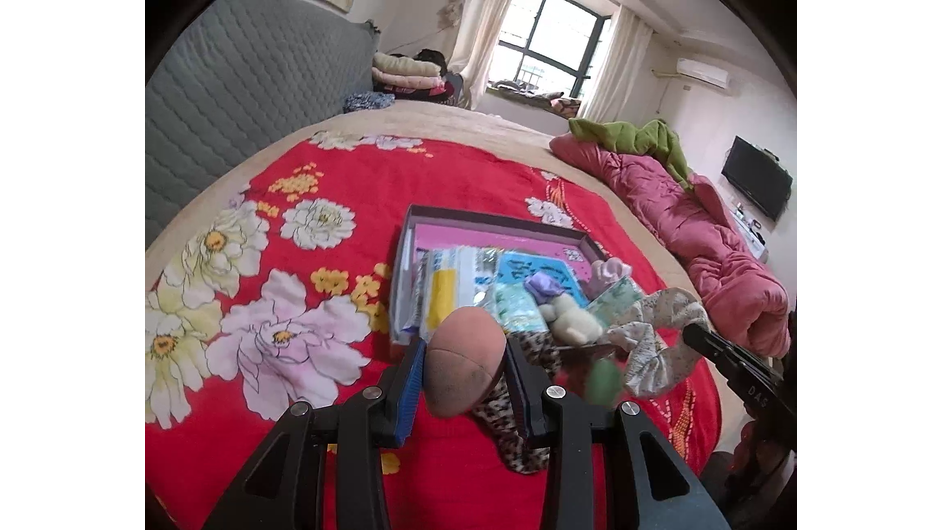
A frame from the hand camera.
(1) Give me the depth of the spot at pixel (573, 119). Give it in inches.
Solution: 34.1
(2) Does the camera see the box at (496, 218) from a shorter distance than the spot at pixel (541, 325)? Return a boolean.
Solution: False
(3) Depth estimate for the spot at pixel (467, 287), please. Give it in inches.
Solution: 8.5
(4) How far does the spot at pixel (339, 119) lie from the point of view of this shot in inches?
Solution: 28.3
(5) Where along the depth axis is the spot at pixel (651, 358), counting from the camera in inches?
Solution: 5.5
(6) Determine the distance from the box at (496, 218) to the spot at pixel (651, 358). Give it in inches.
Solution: 11.3
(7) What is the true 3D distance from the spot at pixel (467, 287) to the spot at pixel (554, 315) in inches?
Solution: 3.7
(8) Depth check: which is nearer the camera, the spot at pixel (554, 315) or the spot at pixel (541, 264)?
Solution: spot at pixel (554, 315)
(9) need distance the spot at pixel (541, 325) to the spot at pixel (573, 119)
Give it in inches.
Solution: 41.8
